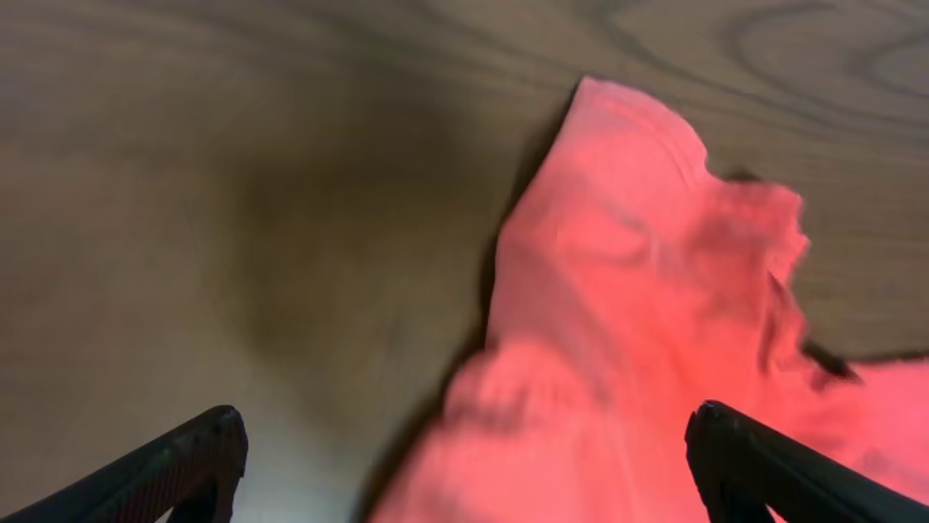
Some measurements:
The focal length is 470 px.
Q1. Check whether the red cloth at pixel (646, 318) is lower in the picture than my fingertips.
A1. no

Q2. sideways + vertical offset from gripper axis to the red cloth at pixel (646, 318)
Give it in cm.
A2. right: 9.1 cm / down: 5.8 cm

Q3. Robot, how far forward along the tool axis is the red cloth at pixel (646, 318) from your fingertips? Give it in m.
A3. 0.131 m

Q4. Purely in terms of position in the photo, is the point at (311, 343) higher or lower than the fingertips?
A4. higher

